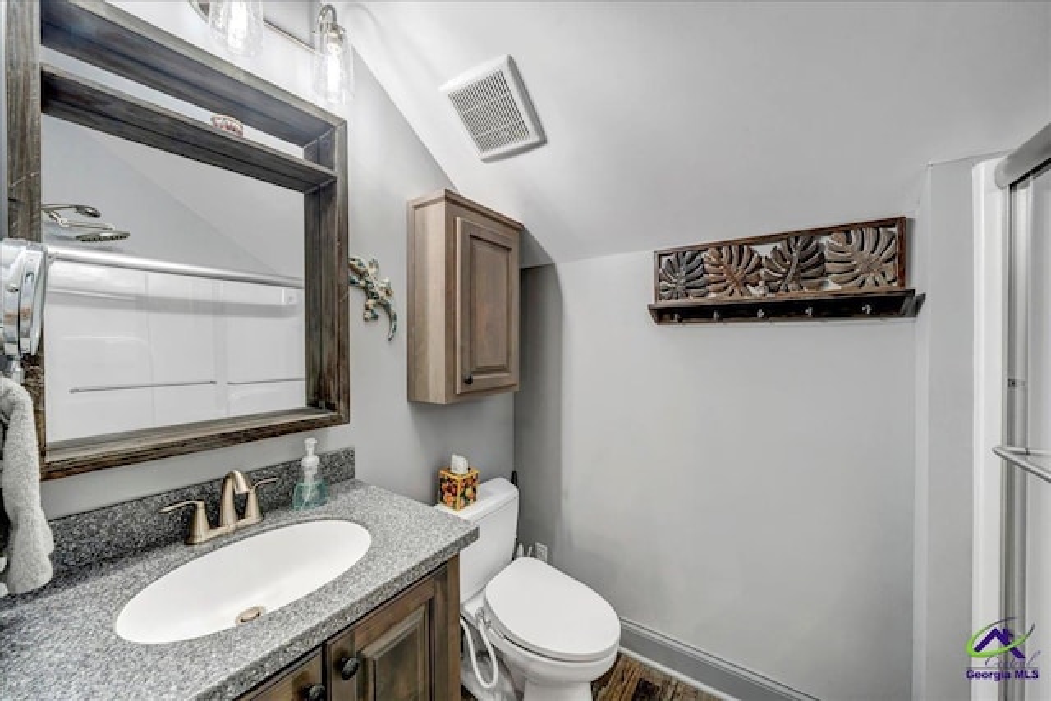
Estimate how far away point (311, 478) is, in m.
1.10
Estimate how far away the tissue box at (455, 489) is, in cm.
151.8
